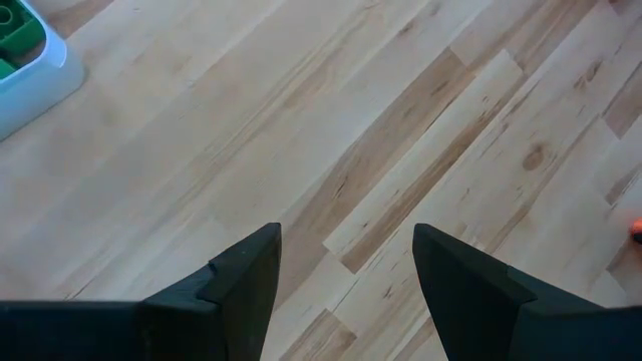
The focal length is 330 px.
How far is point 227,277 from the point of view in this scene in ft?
0.223

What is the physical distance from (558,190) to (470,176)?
0.111 metres

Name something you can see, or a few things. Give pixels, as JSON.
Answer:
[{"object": "clear tray", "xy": [36, 60]}]

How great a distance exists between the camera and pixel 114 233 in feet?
0.859

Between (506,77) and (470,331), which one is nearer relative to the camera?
(470,331)

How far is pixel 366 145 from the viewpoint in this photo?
308 millimetres

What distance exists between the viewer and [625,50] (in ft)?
1.233

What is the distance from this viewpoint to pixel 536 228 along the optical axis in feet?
1.144

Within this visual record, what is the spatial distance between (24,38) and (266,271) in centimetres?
28.5

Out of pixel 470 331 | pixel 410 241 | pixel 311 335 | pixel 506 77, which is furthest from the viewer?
pixel 506 77

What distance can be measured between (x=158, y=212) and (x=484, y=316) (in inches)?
10.37

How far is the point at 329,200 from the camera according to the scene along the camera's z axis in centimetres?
30.0

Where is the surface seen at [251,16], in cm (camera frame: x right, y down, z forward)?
(-6.4, -14.8, 28.6)

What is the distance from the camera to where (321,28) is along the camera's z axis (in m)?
0.299

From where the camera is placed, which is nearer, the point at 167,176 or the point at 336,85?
the point at 167,176

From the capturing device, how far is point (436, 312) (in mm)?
90

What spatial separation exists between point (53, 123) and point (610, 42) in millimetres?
568

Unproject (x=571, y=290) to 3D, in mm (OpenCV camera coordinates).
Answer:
(277, 119, 359)
